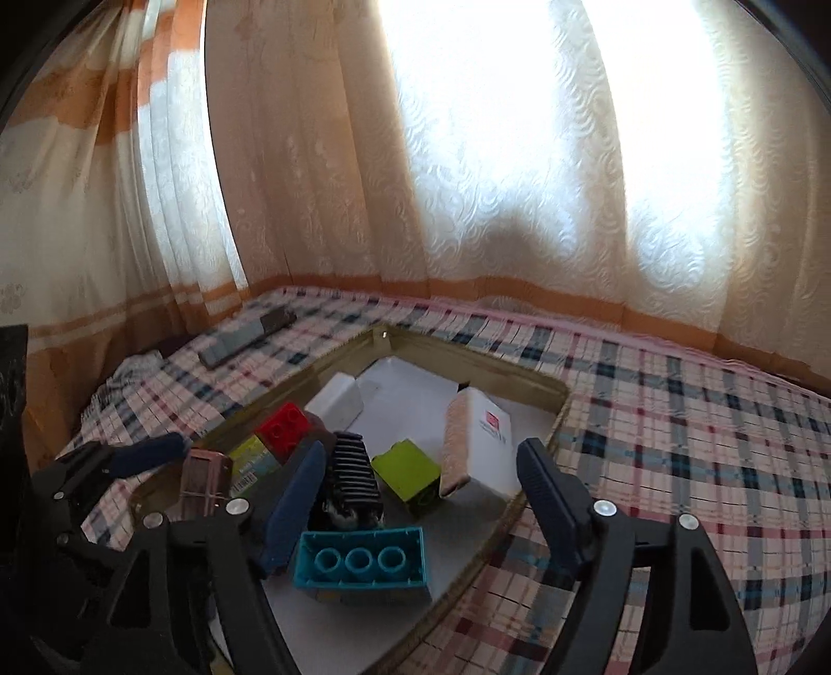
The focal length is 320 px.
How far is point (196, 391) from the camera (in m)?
0.335
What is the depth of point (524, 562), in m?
0.154
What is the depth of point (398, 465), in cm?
18.5
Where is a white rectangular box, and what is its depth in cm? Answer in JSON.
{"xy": [338, 400], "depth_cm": 23.8}
